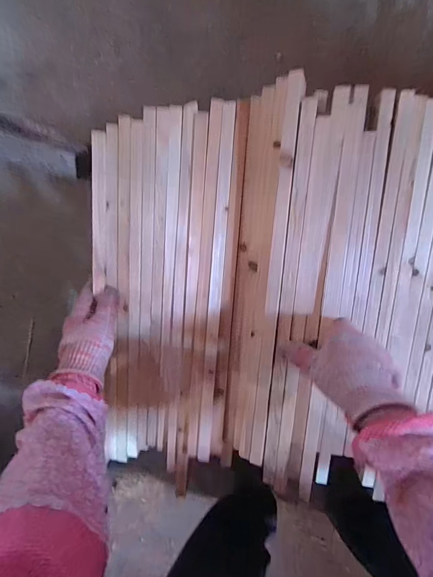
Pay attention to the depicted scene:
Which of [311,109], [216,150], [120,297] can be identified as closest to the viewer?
[311,109]

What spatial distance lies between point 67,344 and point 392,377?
1.278ft

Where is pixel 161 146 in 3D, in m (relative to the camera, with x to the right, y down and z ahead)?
(-0.072, -0.186, 0.433)

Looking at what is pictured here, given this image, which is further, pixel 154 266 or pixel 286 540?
pixel 286 540

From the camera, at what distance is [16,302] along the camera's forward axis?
0.717 m

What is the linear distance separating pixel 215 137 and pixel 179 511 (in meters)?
0.775

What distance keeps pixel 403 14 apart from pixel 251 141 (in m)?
0.384

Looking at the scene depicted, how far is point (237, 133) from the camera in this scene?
424 millimetres

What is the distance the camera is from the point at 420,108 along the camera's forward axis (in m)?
0.396

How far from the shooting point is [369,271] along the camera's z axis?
439 millimetres

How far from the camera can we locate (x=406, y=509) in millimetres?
285

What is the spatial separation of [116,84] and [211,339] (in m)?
0.488

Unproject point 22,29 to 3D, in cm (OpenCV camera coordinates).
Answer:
(-34.9, -46.5, 59.3)

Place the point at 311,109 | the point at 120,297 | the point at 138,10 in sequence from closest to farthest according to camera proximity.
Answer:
the point at 311,109, the point at 120,297, the point at 138,10

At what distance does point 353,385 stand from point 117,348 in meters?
0.330

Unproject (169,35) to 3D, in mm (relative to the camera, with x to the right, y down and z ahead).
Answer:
(-83, -448, 582)

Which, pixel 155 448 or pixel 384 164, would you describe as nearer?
pixel 384 164

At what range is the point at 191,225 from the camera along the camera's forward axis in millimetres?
446

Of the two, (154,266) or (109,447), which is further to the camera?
(109,447)

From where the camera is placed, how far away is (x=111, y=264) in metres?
0.466

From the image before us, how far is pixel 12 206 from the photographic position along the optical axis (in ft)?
2.191

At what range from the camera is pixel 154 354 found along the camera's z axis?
48.8 cm

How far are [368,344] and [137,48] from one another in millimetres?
623
